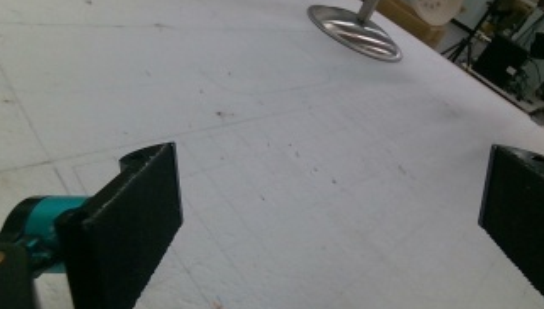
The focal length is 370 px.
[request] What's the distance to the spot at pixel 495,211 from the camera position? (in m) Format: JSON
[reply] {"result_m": 0.09}
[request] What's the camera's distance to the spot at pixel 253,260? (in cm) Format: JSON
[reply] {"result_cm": 18}
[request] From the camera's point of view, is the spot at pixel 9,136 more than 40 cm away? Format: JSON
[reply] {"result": false}
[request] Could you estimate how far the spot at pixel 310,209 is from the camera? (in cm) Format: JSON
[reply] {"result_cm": 22}
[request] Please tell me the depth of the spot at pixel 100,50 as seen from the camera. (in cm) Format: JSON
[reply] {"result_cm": 26}
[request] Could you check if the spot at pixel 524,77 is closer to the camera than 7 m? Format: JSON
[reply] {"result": true}
